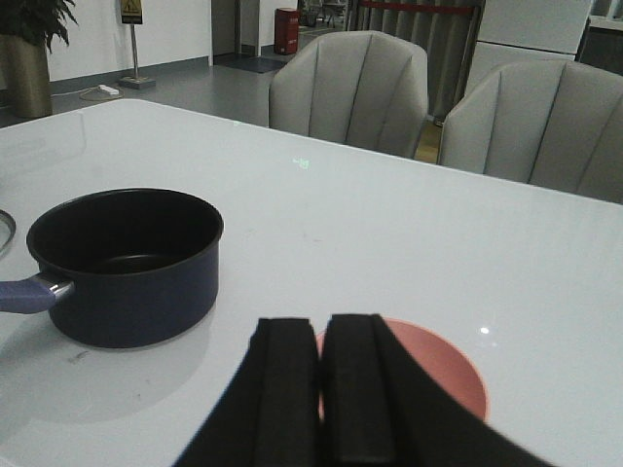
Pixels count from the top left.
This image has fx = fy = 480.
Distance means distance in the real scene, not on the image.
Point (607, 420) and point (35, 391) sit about 47.1 centimetres from each other.
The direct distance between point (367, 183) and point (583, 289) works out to 36.3 centimetres.
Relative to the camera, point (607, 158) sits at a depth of 113.8 centimetres.
